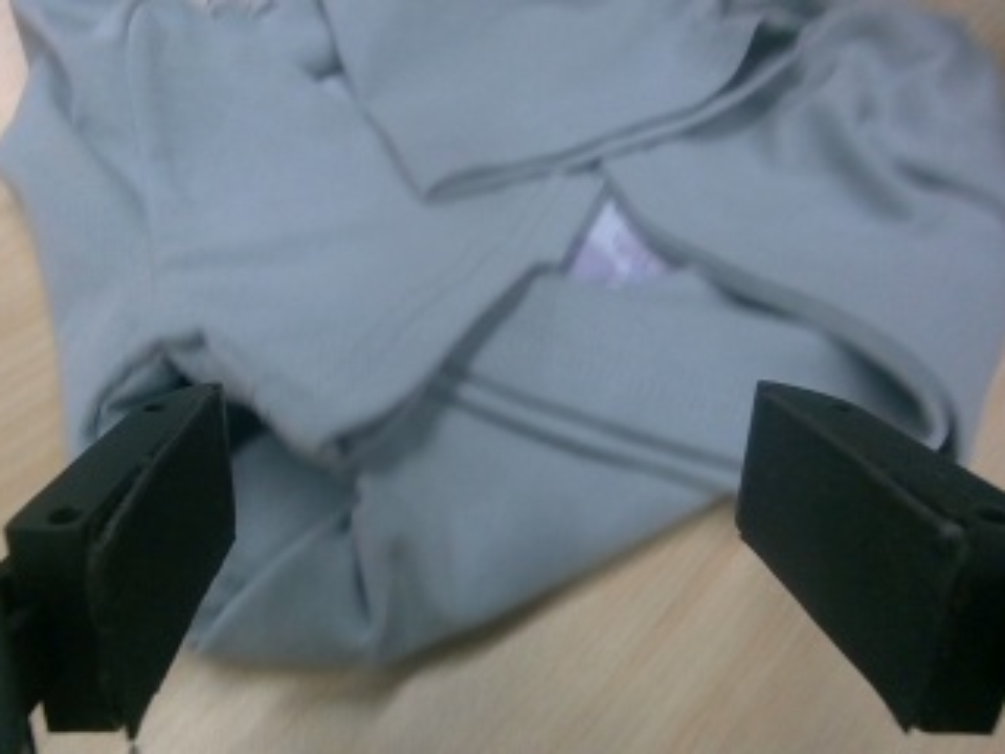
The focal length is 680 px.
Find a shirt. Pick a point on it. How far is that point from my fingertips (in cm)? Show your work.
Where the fingertips would meet: pixel (476, 422), depth ≈ 11.4 cm
Shirt: pixel (507, 315), depth ≈ 15.4 cm
Ahead = object depth - fingertip depth = 15.4 - 11.4 = 4.0 cm
Right of the fingertips ≈ 1.0 cm
Down from the fingertips ≈ -2.1 cm
Distance = √(ahead² + right² + down²) = √(4.0² + 1.0² + (-2.1)²) = 4.6 cm
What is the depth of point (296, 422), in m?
0.118
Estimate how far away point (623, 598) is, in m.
0.138
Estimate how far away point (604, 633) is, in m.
0.133
